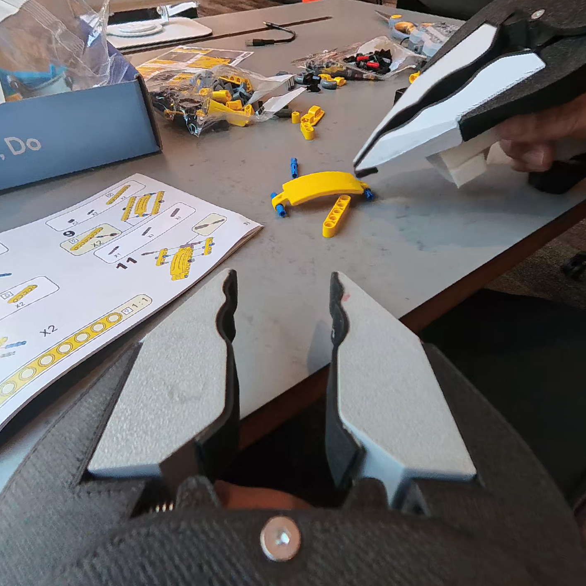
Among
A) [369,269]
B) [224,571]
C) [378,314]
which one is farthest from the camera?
[369,269]

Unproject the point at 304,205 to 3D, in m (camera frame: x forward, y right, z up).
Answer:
(0.240, 0.008, 0.062)

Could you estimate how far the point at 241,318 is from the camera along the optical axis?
171 mm

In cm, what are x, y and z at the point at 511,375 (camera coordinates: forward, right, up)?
(25.1, 16.3, -6.2)

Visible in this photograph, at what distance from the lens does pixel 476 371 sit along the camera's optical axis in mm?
257

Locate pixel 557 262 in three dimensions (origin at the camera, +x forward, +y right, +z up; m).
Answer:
(1.158, 0.894, 0.099)

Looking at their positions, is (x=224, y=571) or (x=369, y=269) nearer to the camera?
(x=224, y=571)

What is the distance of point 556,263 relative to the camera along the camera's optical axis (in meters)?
1.153

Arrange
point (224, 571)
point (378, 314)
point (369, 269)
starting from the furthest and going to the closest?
1. point (369, 269)
2. point (378, 314)
3. point (224, 571)

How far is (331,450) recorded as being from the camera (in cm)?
7.7

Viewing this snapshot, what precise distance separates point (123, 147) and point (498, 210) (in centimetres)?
29.0

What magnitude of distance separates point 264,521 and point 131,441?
33 millimetres

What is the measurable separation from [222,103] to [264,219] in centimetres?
18.5

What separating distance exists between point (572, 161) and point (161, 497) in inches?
11.32

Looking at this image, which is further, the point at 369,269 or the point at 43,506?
the point at 369,269

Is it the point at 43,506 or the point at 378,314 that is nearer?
the point at 43,506

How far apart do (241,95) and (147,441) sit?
363mm

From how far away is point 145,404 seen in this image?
74 millimetres

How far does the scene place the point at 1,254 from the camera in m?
0.192

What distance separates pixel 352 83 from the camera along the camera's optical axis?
0.410 m

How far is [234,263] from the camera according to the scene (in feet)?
0.656

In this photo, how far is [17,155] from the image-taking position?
0.789 ft

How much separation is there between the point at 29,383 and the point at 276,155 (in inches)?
9.46
